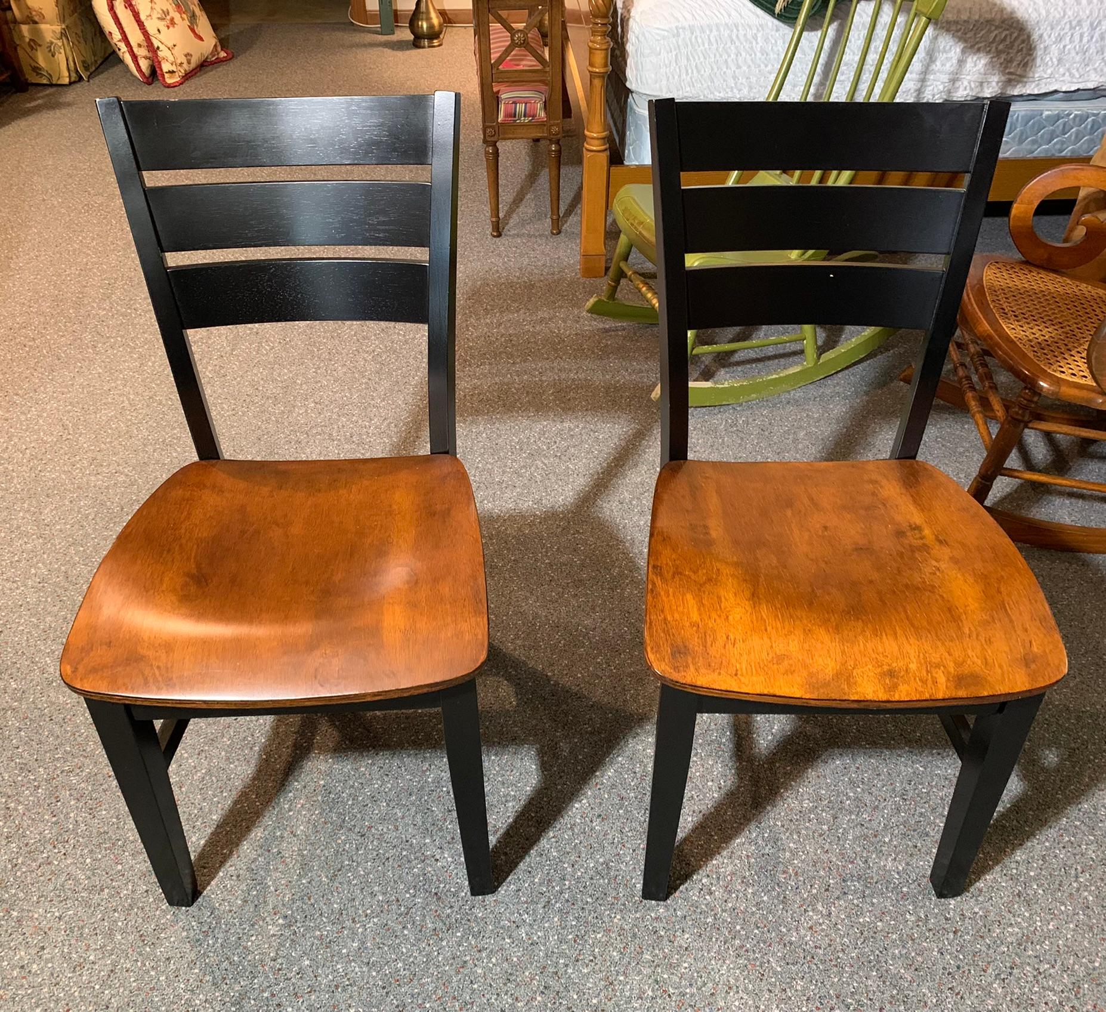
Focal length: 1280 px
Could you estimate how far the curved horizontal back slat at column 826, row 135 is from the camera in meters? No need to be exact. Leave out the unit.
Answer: 1.4
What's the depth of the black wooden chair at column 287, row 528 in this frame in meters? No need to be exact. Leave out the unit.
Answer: 1.4
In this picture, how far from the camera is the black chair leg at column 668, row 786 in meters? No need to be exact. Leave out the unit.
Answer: 1.4
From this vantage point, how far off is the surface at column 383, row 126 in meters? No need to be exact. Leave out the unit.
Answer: 1.4
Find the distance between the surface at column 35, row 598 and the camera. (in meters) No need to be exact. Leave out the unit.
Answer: 1.9
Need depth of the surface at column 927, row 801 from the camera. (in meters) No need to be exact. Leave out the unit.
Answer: 1.6
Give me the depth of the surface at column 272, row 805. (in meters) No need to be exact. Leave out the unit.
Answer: 1.6
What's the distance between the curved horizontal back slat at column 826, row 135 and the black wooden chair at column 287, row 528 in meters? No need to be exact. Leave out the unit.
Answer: 0.7
